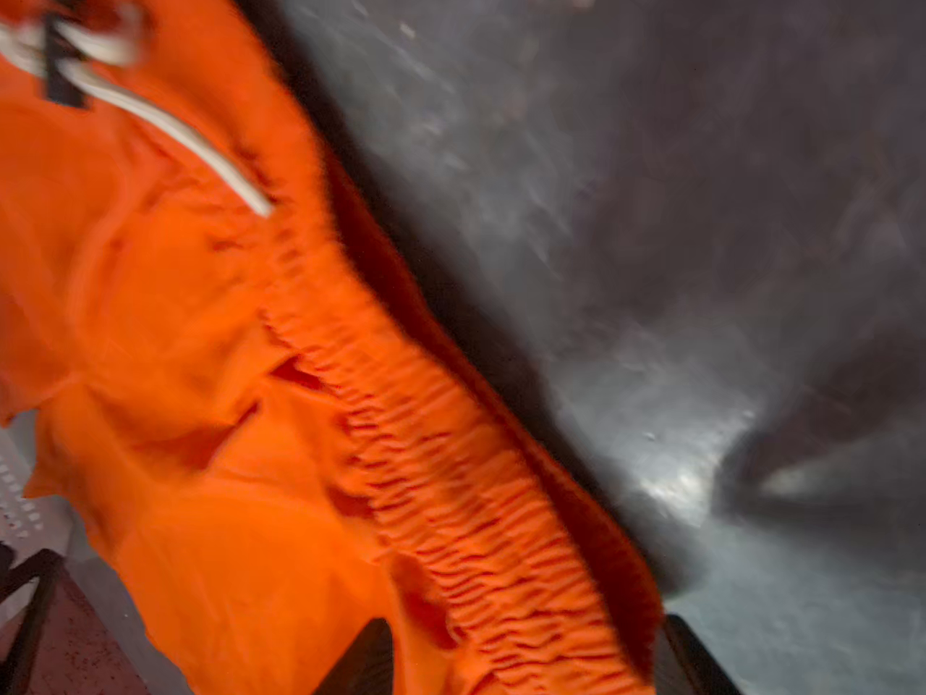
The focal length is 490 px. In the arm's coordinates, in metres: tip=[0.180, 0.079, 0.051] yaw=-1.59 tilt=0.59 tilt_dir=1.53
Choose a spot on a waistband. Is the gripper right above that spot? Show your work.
Waistband: at (470, 517)
Where the gripper would land: (578, 549)
Offset right in the picture ≈ -0.027 m
Offset up in the picture ≈ 0.001 m
Picture right, in the arm's axes = (cos(yaw), sin(yaw)) = (cos(-1.59), sin(-1.59)) = (-0.019, -1.000)
Picture up, in the arm's axes = (-sin(yaw), cos(yaw)) = (1.000, -0.019)
Move = offset right · picture right + offset up · picture up = -0.027 · (-0.019, -1.000) + 0.001 · (1.000, -0.019) = (0.002, 0.027) m
Target = tip + move = (0.180, 0.079) + (0.002, 0.027) = (0.182, 0.106) m
Distance to move = √(0.002² + 0.027²) = 0.027 m
Lined up (within 0.02 m)? 0.027 ≥ 0.02, so no
